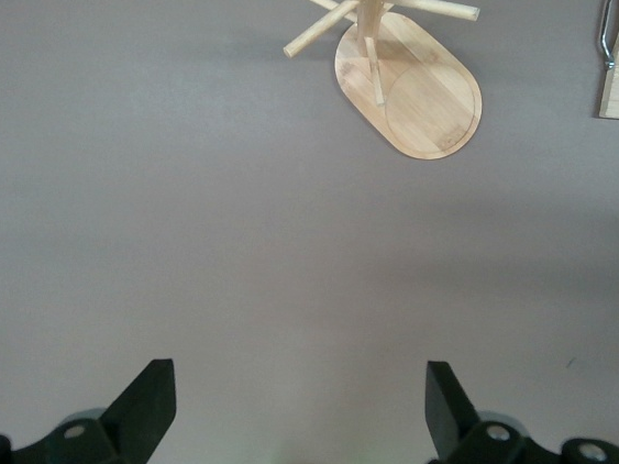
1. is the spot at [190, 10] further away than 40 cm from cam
Yes.
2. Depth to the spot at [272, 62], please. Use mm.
583 mm.
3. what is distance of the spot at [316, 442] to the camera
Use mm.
696 mm.
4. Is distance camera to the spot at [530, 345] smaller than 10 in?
No.
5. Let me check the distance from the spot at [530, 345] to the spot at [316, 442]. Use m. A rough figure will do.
0.37 m.
